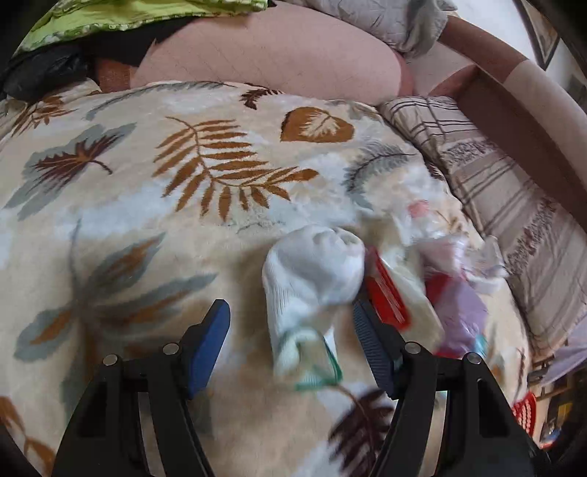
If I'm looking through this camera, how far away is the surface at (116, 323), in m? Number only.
0.099
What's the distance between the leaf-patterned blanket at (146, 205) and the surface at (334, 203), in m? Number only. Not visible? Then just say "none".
0.170
